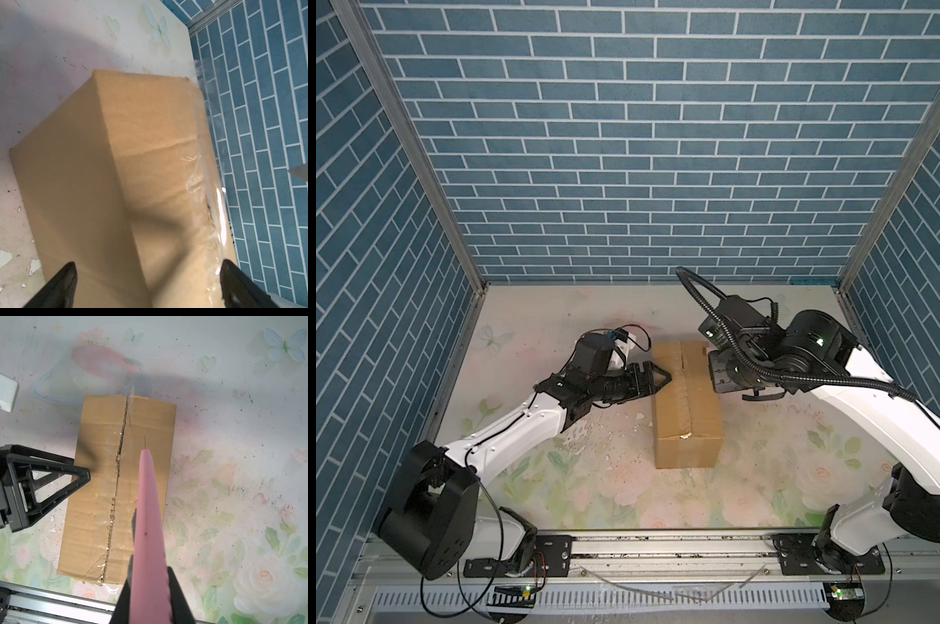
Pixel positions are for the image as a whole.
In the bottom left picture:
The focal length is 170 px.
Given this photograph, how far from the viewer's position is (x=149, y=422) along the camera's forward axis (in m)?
0.238

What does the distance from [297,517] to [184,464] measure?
27.4cm

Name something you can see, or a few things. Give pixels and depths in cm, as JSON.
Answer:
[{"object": "pink knife", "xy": [147, 502], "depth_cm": 8.7}]

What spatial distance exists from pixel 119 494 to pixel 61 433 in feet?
0.928

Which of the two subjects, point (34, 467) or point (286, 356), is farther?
point (286, 356)

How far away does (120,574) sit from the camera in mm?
208

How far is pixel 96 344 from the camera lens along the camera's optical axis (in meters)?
0.444

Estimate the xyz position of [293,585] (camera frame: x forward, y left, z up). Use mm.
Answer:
(375, -301, -235)

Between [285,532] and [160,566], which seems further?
[285,532]

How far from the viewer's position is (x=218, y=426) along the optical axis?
0.419 m

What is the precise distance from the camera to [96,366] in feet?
1.433

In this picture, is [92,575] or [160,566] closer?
[160,566]

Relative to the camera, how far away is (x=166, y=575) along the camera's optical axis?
6.4 centimetres

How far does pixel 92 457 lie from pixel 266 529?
0.393 meters

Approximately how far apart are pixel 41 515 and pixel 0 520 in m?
0.032

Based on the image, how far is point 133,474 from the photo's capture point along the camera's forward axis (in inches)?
8.96

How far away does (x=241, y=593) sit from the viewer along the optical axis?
0.371 metres

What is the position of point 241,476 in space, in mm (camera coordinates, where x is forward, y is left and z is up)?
(404, -199, -15)
